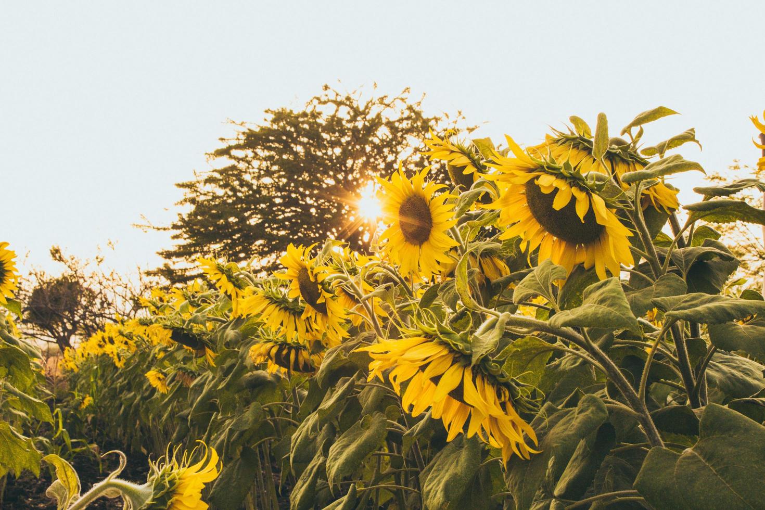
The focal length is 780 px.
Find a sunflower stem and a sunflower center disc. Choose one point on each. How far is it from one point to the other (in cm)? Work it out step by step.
Sunflower stem: at (607, 368), depth ~ 113.3 cm
Sunflower center disc: at (561, 217), depth ~ 124.1 cm
Offset across the image ~ 22.9 cm
Depth offset = 124.1 - 113.3 = 10.8 cm
Distance = sqrt(offset across the image**2 + depth offset**2) = sqrt(22.9**2 + 10.8**2) = 25.3 cm
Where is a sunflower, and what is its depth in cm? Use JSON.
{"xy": [452, 391], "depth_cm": 112.6}
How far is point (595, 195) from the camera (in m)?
1.15
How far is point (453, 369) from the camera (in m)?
1.09
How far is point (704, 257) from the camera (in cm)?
129.4
